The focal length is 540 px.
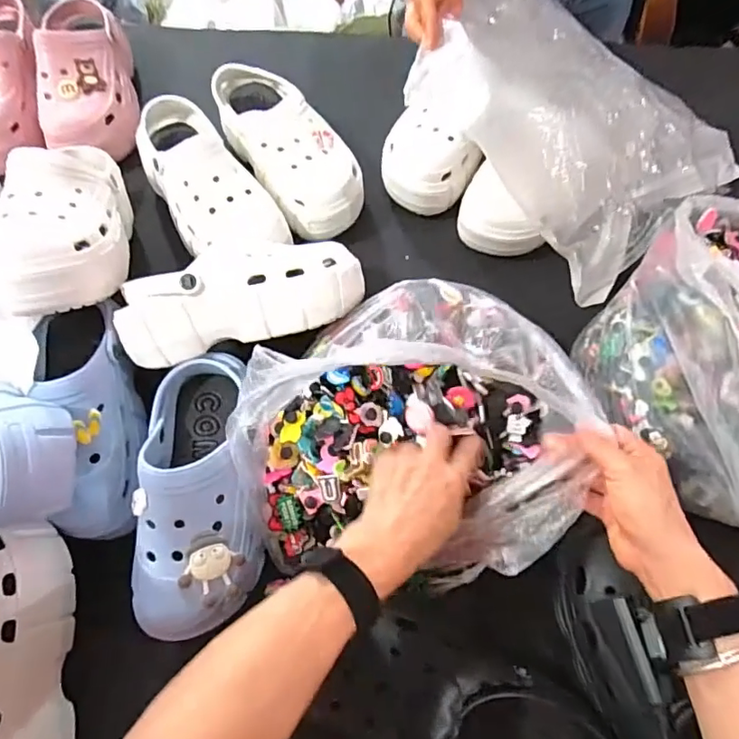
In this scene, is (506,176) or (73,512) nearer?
(73,512)

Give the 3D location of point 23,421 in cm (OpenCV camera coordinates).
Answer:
(-25.9, 3.9, 39.5)

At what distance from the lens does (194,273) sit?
0.514 meters

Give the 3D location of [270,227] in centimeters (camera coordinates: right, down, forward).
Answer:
(-10.9, -15.4, 59.5)

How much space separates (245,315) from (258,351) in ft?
0.215

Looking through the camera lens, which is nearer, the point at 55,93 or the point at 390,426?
the point at 390,426

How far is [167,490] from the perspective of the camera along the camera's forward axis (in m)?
0.450

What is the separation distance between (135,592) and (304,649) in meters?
0.223

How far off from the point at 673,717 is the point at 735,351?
0.300 m

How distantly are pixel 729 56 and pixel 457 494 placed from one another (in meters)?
0.880

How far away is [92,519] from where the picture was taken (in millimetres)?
473

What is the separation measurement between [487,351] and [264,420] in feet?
0.667

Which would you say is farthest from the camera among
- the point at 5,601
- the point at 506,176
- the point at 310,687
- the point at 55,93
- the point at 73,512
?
the point at 55,93

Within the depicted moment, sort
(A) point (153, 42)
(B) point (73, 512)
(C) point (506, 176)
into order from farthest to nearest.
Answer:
(A) point (153, 42) → (C) point (506, 176) → (B) point (73, 512)

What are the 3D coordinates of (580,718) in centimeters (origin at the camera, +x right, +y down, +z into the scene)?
(16.4, 27.2, 42.3)

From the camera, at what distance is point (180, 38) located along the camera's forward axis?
0.831m

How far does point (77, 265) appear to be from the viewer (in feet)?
1.591

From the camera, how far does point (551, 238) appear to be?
0.616m

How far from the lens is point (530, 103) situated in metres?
0.554

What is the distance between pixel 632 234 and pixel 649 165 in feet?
0.240

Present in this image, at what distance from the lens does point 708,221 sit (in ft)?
1.974

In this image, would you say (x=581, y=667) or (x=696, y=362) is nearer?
(x=581, y=667)

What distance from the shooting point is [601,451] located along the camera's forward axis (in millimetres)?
401
